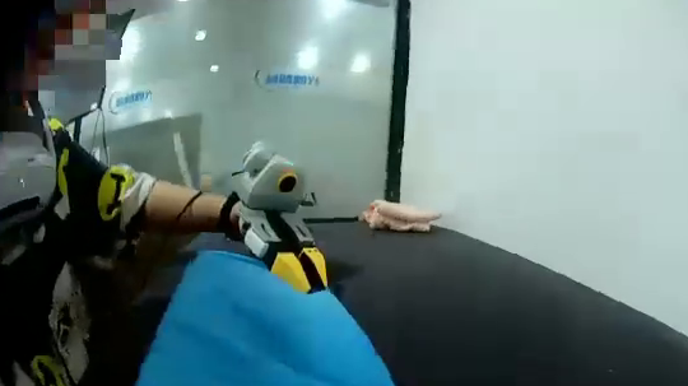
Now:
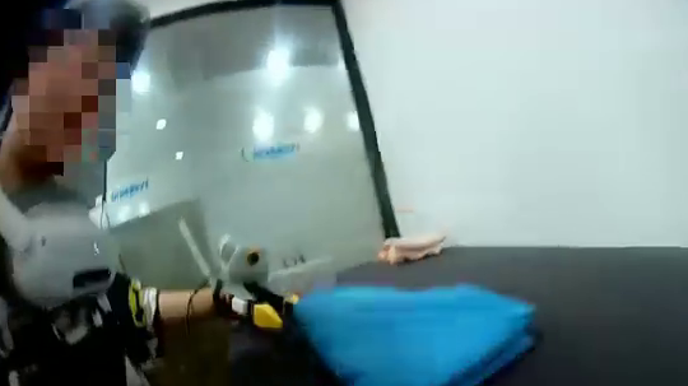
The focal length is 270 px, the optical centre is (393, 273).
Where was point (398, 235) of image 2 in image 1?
[397, 199]
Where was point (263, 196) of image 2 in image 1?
[266, 125]
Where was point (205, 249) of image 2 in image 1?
[195, 167]
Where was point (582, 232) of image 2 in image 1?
[595, 272]
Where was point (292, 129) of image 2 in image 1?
[318, 63]
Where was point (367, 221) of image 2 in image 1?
[372, 176]
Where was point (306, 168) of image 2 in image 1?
[321, 106]
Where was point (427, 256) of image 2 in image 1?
[411, 231]
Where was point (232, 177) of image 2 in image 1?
[241, 99]
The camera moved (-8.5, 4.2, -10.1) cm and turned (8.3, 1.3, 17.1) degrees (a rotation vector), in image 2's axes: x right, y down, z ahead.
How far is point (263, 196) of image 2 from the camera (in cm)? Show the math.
Same point in image 1: (266, 125)
Lens distortion: too large to triangulate
Depth by eye ≈ 92.8 cm
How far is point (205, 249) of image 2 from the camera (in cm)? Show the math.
Same point in image 1: (195, 167)
Lens distortion: too large to triangulate
Depth by eye ≈ 83.5 cm
